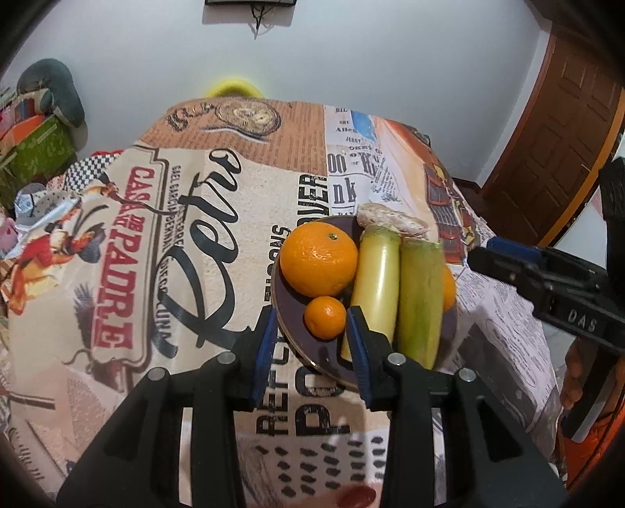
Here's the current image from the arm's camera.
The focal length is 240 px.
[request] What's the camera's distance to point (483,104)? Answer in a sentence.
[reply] The camera depth at point (483,104) is 1200 mm.
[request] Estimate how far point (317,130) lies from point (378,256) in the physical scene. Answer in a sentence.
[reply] The direct distance between point (378,256) and point (317,130) works out to 360 mm.
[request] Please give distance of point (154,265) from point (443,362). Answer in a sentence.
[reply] As the crow flies, point (154,265) to point (443,362) is 289 mm.
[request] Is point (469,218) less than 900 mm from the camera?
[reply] yep
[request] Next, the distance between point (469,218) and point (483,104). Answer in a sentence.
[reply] The 3D distance between point (469,218) and point (483,104) comes to 1650 mm.
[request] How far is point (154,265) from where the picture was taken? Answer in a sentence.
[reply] Point (154,265) has a depth from the camera of 201 mm.
